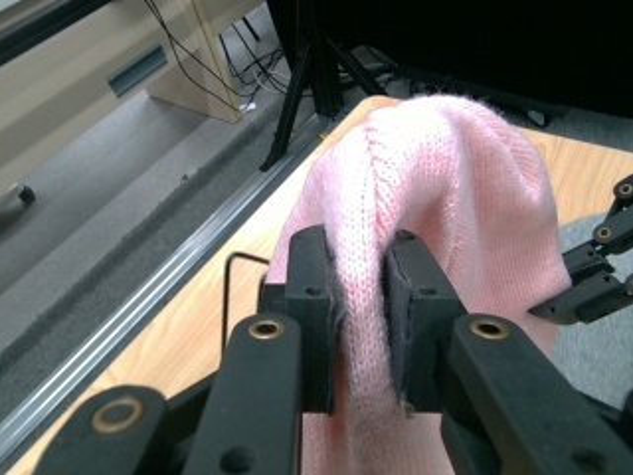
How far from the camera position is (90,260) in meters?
1.34

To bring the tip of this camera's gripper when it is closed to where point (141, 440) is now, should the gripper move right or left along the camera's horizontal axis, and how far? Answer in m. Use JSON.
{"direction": "left", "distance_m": 0.029}

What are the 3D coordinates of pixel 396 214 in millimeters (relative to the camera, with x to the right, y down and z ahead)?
(19, -5, 100)

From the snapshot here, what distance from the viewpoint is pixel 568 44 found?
1.12 m

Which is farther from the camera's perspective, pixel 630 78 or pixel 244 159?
pixel 244 159

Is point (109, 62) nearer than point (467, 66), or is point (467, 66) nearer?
point (109, 62)

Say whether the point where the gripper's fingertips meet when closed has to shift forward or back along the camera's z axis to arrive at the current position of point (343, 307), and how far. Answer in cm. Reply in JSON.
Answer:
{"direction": "back", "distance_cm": 2.2}

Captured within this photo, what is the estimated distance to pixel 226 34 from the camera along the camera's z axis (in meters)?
2.10

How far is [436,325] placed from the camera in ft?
0.26

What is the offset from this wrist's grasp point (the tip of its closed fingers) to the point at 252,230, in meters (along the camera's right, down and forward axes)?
(-0.081, -0.015, 0.377)

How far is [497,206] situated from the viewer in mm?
163

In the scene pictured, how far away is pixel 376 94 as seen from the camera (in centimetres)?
141.3

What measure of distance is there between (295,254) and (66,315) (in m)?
1.35

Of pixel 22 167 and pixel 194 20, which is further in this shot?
pixel 194 20

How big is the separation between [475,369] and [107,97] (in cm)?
141.9

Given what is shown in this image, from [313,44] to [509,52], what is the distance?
0.58m

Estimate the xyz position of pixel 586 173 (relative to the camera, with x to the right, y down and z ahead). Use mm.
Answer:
(285, -68, 455)

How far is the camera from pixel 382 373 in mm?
89

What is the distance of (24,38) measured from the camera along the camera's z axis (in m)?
0.75

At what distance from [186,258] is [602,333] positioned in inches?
43.75

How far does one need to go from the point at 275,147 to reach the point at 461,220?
4.423 ft

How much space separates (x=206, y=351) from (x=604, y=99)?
1261mm

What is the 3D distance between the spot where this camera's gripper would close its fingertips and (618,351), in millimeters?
326

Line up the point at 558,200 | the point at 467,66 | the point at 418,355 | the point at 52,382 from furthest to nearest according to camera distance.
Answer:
the point at 467,66 > the point at 52,382 > the point at 558,200 > the point at 418,355

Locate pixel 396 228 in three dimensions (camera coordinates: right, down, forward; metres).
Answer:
(0.019, -0.002, 0.101)

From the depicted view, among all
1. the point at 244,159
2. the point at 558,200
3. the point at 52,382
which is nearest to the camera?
the point at 558,200

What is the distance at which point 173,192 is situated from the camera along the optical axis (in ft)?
4.82
